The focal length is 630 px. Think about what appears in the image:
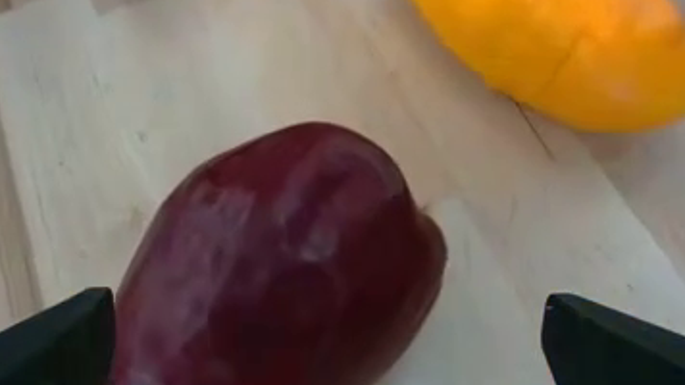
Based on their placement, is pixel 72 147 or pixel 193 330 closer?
pixel 193 330

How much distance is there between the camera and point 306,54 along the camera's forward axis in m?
0.226

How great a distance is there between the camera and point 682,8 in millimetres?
238

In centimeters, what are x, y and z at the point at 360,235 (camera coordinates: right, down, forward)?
(0.3, 0.9, 13.0)

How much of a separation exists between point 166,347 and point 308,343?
30 mm

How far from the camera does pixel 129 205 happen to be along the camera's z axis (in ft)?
0.646

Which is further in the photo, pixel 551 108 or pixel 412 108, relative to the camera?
pixel 412 108

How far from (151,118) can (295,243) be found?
10.8 centimetres

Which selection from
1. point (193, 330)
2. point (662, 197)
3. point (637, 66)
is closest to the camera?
point (193, 330)

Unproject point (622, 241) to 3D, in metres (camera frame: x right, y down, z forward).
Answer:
(0.083, 0.015, 0.195)

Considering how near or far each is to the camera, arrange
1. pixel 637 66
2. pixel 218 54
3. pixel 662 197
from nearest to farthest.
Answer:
pixel 637 66, pixel 662 197, pixel 218 54

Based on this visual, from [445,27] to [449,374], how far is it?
107mm

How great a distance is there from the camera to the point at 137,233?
0.192 metres

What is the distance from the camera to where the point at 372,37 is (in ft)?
0.756

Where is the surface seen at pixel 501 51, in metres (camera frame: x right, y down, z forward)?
(0.046, -0.042, 0.191)

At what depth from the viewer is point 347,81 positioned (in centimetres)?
22.1

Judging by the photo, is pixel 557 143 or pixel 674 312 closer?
pixel 674 312

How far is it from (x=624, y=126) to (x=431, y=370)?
9.0 cm

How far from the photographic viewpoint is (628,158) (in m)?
0.208

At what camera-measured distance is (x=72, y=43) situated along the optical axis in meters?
0.227

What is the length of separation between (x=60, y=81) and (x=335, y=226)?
14.4cm

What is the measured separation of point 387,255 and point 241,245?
1.21 inches

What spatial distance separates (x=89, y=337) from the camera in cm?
8.9
